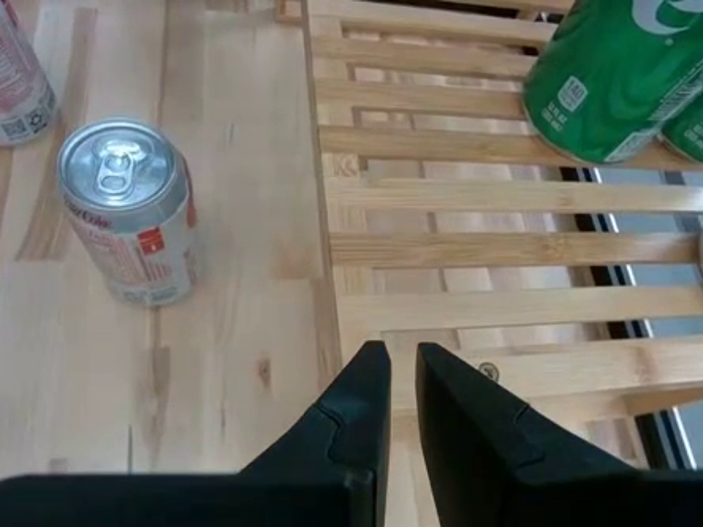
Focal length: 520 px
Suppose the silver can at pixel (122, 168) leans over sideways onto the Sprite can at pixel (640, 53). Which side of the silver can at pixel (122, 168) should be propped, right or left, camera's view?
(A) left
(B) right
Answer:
(B)
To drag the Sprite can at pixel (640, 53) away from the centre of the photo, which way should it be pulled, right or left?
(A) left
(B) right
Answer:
(B)
